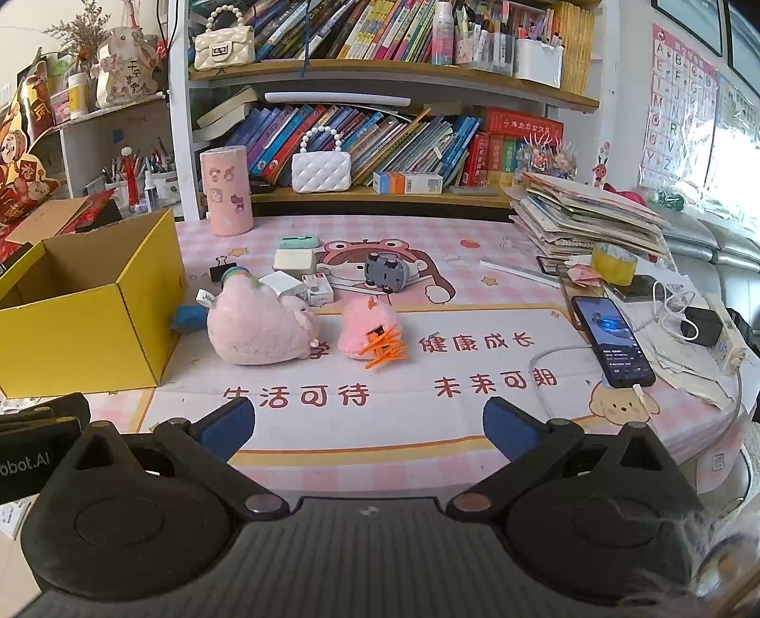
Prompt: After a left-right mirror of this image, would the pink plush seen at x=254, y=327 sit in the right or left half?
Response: Right.

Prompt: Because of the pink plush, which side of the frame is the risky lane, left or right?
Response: Left.

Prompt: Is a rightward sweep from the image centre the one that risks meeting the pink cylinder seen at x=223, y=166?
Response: No.

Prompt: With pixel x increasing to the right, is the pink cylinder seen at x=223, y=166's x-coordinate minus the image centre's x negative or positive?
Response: Negative.

